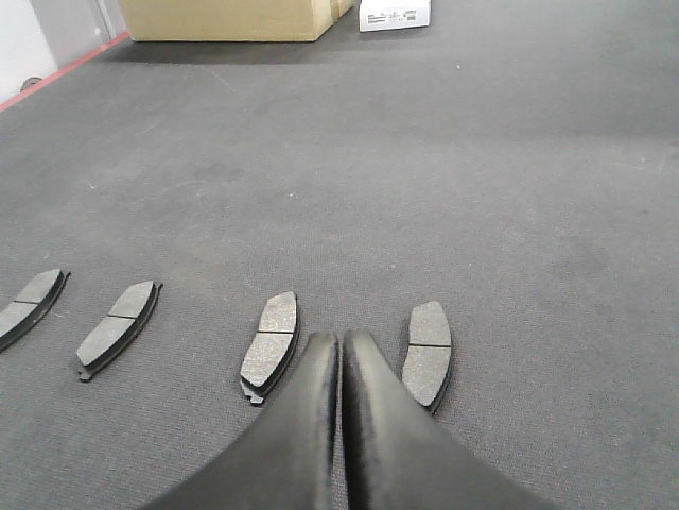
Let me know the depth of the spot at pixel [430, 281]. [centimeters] roughly 48.3cm
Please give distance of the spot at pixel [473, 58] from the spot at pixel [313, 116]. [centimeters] roughly 31.1cm
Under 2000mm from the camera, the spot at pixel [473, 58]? yep
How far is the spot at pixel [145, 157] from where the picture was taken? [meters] roughly 0.745m
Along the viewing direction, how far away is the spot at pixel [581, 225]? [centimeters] roughly 51.9cm
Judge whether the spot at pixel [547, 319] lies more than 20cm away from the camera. yep
